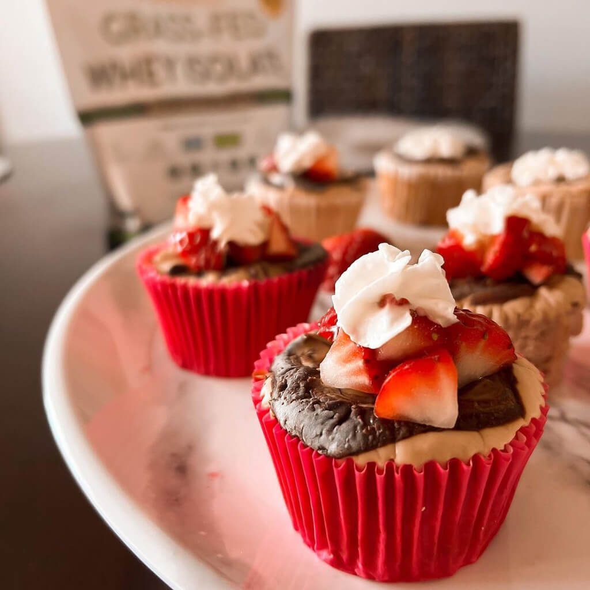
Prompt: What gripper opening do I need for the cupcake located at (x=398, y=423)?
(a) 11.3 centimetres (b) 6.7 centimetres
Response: (b)

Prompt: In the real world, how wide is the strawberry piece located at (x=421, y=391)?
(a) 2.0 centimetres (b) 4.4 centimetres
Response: (a)

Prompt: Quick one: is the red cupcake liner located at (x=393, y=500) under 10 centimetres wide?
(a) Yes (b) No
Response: (a)

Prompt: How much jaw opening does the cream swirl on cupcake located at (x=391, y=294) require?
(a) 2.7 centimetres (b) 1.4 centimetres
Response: (a)

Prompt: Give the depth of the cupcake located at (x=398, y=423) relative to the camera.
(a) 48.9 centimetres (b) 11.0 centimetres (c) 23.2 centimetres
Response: (c)

